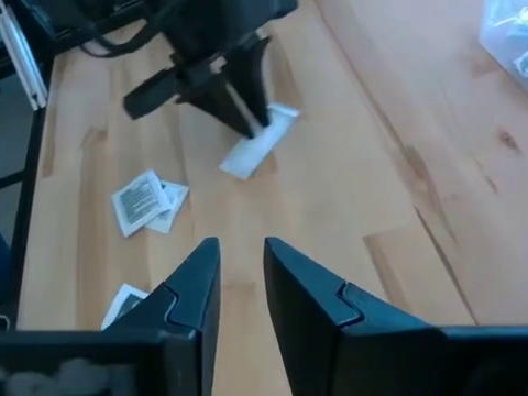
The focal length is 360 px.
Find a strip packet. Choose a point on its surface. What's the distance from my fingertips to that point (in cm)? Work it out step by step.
Where the fingertips would meet: at (249, 256), depth ≈ 10.9 cm
Strip packet: at (263, 139), depth ≈ 34.6 cm
Ahead = object depth - fingertip depth = 34.6 - 10.9 = 23.7 cm
Right of the fingertips ≈ 3.6 cm
Down from the fingertips ≈ -7.2 cm
Distance = sqrt(ahead^2 + right^2 + down^2) = sqrt(23.7^2 + 3.6^2 + (-7.2)^2) = 25.0 cm
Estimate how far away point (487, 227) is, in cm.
24.8
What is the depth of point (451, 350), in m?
0.037
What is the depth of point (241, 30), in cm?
26.6
